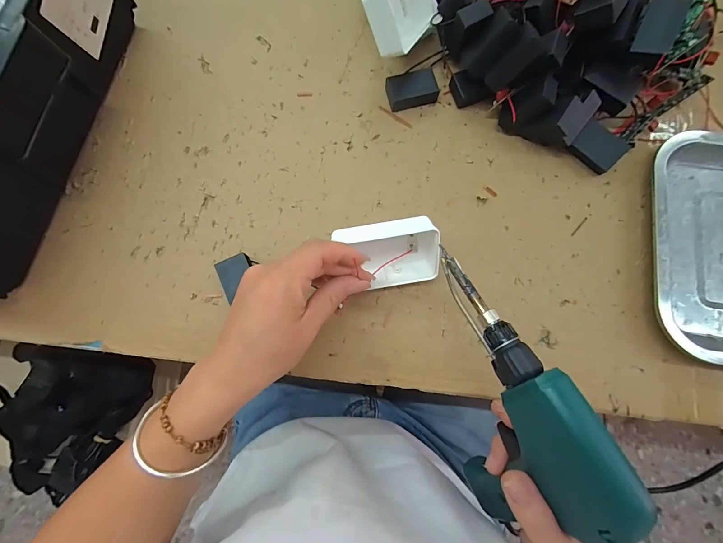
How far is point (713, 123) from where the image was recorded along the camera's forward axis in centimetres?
32.1

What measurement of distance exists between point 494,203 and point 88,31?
1.385 feet

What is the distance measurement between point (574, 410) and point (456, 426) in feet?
0.850

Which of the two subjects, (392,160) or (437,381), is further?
(392,160)

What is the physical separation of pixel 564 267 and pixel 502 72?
0.187 meters

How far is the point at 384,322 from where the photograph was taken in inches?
11.78

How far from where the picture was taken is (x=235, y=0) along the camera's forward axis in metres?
0.378

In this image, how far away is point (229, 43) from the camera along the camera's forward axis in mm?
361

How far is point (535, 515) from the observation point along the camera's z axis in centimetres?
19.2

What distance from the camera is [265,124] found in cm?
34.2

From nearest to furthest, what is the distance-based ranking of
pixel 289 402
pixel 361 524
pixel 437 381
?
pixel 361 524
pixel 437 381
pixel 289 402

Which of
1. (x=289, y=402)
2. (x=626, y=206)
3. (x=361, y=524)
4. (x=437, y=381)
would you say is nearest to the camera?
(x=361, y=524)

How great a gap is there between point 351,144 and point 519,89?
0.165m

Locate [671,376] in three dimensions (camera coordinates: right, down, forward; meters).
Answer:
(0.269, 0.091, 0.284)

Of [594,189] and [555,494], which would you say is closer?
[555,494]

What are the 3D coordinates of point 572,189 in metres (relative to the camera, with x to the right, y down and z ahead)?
(0.206, -0.079, 0.319)

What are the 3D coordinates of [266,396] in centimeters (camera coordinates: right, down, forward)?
(-12.2, 16.1, 42.2)

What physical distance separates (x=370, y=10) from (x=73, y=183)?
0.329 meters

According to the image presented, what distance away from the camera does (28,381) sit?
1.677ft

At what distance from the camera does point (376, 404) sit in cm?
42.1

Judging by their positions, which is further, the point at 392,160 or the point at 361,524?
the point at 392,160

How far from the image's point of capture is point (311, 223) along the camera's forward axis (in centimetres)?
31.8

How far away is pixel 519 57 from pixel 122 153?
393 mm
